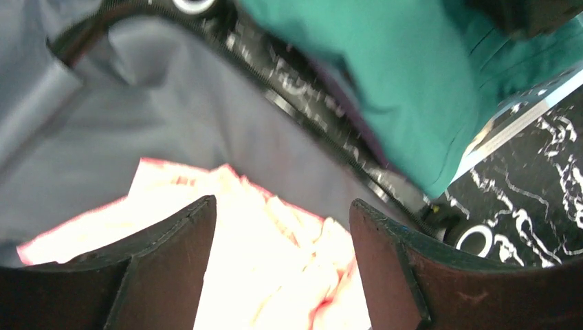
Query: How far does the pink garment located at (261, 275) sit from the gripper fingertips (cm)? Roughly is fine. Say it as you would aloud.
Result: twenty centimetres
